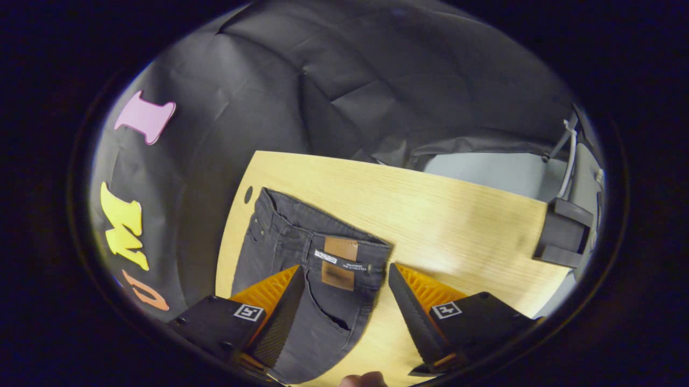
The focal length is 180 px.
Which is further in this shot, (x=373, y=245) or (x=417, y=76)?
(x=417, y=76)

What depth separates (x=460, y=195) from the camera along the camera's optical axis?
13.0 cm

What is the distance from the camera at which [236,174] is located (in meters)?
0.521

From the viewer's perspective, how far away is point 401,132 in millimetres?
793

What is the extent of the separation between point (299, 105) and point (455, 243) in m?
0.671

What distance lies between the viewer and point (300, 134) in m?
0.605

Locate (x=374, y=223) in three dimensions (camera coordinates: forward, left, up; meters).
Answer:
(0.174, -0.029, -0.030)

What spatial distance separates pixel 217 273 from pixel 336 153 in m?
0.851

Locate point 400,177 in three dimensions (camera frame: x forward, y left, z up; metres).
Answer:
(0.172, -0.056, 0.024)

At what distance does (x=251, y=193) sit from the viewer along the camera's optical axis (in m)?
0.415

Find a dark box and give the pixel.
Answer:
(562, 236)

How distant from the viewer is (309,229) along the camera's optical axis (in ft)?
0.715

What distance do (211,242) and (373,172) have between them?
66.2 cm

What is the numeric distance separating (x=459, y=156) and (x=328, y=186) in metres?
0.867

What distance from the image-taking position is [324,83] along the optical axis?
55.4cm

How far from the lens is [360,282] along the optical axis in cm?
15.4

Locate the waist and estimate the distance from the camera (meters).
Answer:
(323, 236), 0.192 meters

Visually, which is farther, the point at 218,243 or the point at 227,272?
the point at 218,243
